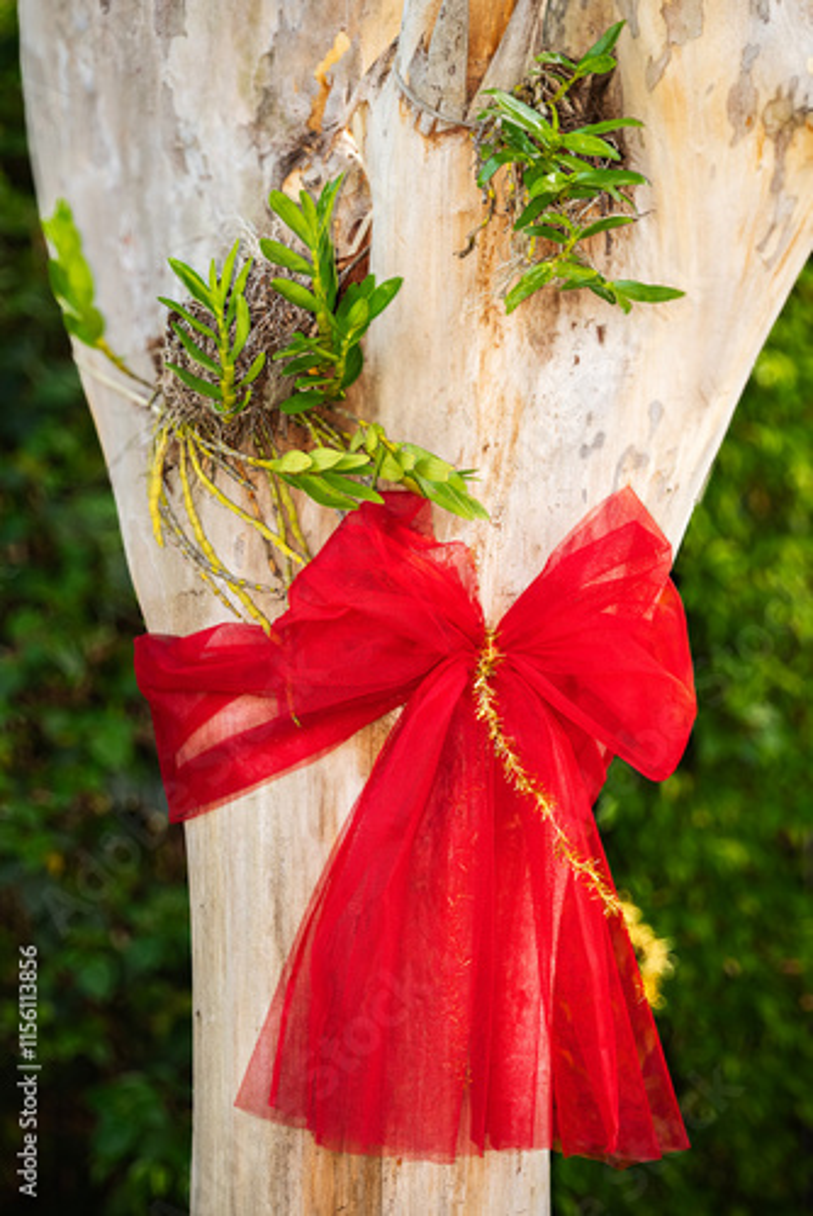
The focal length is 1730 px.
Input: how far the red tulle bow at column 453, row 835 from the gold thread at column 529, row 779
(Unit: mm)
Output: It's about 77mm.
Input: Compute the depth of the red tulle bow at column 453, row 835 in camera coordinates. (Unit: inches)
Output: Roughly 54.6in.
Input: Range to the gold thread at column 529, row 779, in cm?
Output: The gold thread at column 529, row 779 sits about 137.4cm away.
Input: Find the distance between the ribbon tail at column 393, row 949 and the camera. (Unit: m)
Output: Close to 1.367m.
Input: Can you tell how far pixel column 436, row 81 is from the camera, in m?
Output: Roughly 1.396m from the viewpoint.
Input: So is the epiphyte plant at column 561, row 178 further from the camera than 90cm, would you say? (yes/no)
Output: Yes.
